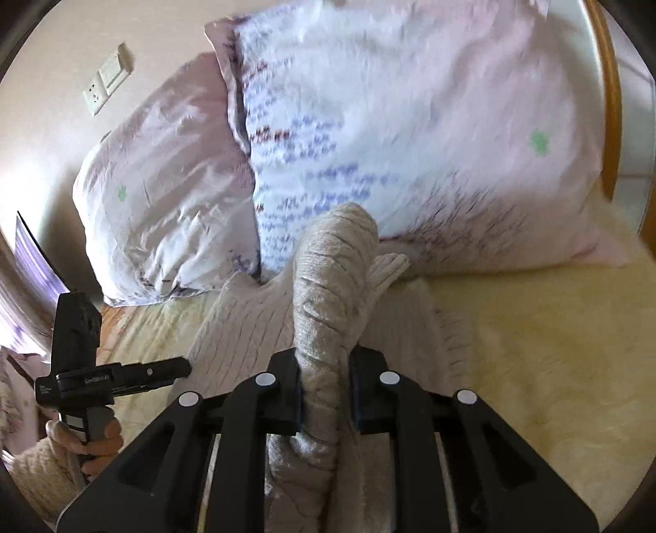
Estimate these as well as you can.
(1) Quick check: how far is the garment @ [246, 320] from the sweater @ [328, 287]? Use a full sentence.
Solution: A straight line from the garment @ [246, 320] to the sweater @ [328, 287] would be 14.4 cm long.
(2) How far does the camera sit from the garment @ [246, 320]? Use a full sentence.
Solution: In camera coordinates, the garment @ [246, 320] has a depth of 21.6 cm.
(3) Does the spot at pixel [492, 313] appear closer to the camera than the sweater @ [328, 287] in this picture? Yes or no?
Solution: no
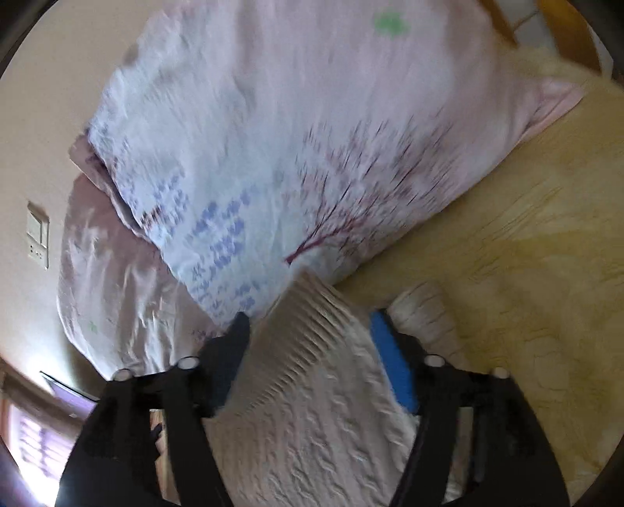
(4) Quick check: how far is the pillow @ [293, 156] from the spot at pixel [362, 230]? Use a full sentence.
Solution: A straight line from the pillow @ [293, 156] to the spot at pixel [362, 230] would be 6.5 cm long.
(5) How far does the camera sit from the spot at pixel [227, 191]? Use a full sentence.
Solution: In camera coordinates, the spot at pixel [227, 191] has a depth of 15.4 cm.
(6) Does the spot at pixel [284, 201] appear closer to the camera than the spot at pixel [112, 313] in this picture? Yes or no?
Solution: yes
